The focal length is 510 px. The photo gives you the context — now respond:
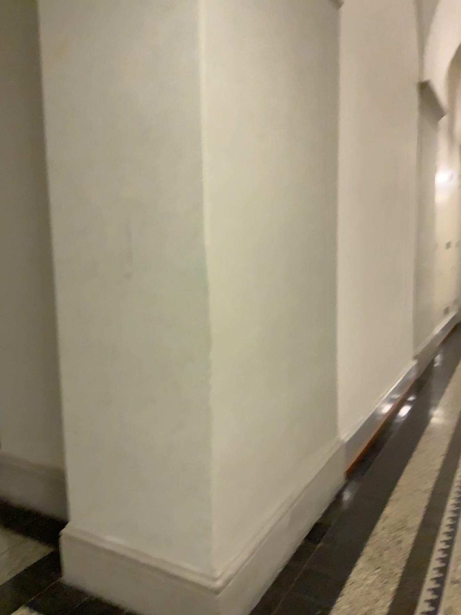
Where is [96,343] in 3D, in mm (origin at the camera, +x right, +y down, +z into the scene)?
(-538, 173, 2061)

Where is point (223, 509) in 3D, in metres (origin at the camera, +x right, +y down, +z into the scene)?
(-0.02, 0.79, 1.93)

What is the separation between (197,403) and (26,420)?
1.54m

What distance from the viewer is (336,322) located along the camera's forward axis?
3.27 metres

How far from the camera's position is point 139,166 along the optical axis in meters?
1.86

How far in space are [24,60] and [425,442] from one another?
11.9ft

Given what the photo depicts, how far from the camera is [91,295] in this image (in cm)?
205

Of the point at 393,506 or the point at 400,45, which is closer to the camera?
the point at 393,506

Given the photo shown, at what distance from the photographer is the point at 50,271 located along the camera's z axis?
2.83 m

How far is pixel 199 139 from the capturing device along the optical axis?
172cm

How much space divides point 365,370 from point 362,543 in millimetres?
1327

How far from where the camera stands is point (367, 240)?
3.41 metres

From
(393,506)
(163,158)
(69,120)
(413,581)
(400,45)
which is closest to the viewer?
(163,158)

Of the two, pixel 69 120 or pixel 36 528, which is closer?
pixel 69 120

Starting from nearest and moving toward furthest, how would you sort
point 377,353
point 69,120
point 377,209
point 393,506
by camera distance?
point 69,120, point 393,506, point 377,209, point 377,353

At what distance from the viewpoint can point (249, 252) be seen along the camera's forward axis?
1960 millimetres

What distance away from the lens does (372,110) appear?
335 cm

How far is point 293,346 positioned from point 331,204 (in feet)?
3.15

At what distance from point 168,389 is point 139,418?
0.20m

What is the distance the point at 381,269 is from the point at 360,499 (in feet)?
6.89

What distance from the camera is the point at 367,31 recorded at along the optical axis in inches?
129

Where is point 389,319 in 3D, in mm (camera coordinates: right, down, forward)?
(1402, 165, 4492)

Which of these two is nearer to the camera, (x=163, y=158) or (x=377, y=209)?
(x=163, y=158)
